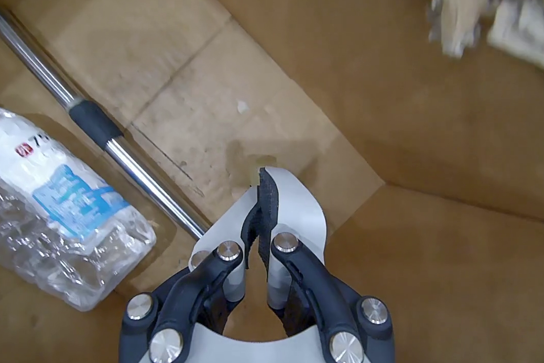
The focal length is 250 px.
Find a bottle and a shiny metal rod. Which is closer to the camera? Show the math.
Bottle: at (29, 205), depth ≈ 14.7 cm
Shiny metal rod: at (68, 92), depth ≈ 17.0 cm
Depths: 14.7 < 17.0
Closer: bottle
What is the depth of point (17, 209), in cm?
14.5
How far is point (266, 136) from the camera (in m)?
0.200
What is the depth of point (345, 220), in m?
0.217
